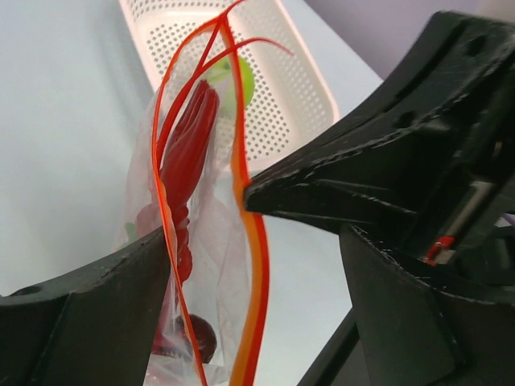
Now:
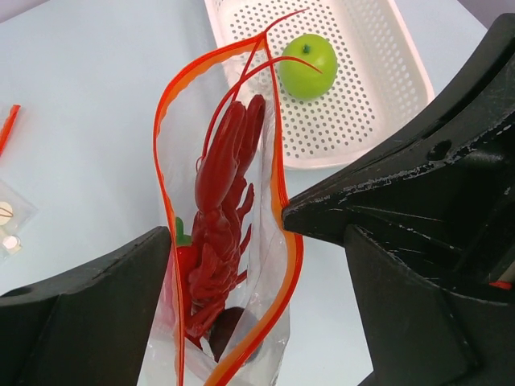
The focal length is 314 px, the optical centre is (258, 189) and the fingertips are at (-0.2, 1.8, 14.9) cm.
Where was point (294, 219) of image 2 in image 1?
[258, 197]
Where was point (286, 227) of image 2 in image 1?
[249, 208]
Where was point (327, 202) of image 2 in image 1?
[295, 176]
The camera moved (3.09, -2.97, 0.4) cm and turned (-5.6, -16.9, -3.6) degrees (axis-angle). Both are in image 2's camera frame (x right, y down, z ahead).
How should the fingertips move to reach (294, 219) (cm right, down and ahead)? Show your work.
In image 1: (258, 197)
Lens distortion: small
Corrected for the turn = (258, 197) rotated by (5.6, 16.9, 3.6) degrees = (354, 169)
Shift in x = 354 - 294 = 60 px
Pixels from centre = 354 - 258 = 96 px
Depth = (focal length * move right - pixels from centre * move ahead) / shift = (314 * 3.09 - 96 * 0.4) / 60 = (970.26 - 38.4) / 60 = 931.86 / 60 = 15.5 cm
Right of the camera = (x - centre x) * depth / focal length = (294 - 258) * 15.5 / 314 = 1.8 cm
Down from the camera = (y - centre y) * depth / focal length = (219 - 189) * 15.5 / 314 = 1.5 cm
From the fingertips = (right, down, depth) - fingertips = (1.8, 1.5, 15.5) - (-0.2, 1.8, 14.9) = (2.0, -0.3, 0.6) cm
Between the fingers? maybe
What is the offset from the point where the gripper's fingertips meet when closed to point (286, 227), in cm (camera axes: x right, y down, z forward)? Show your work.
In image 1: (249, 208)
Lens distortion: small
Corrected for the turn = (249, 208) rotated by (5.6, 16.9, 3.6) degrees = (343, 180)
Shift in x = 343 - 286 = 57 px
Pixels from centre = 343 - 258 = 85 px
Depth = (focal length * move right - pixels from centre * move ahead) / shift = (314 * 3.09 - 85 * 0.4) / 57 = (970.26 - 34) / 57 = 936.26 / 57 = 16.4 cm
Right of the camera = (x - centre x) * depth / focal length = (286 - 258) * 16.4 / 314 = 1.5 cm
Down from the camera = (y - centre y) * depth / focal length = (227 - 189) * 16.4 / 314 = 2.0 cm
From the fingertips = (right, down, depth) - fingertips = (1.5, 2.0, 16.4) - (-0.2, 1.8, 14.9) = (1.7, 0.2, 1.5) cm
Between the fingers? maybe
